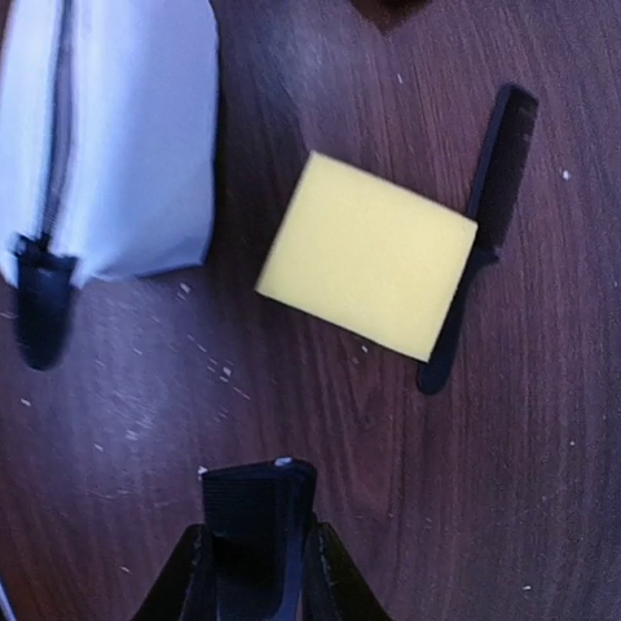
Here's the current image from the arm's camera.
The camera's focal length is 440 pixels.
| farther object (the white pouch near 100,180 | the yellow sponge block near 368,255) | the yellow sponge block |
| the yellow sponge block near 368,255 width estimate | 84mm |
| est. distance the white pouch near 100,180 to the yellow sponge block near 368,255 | 117mm |
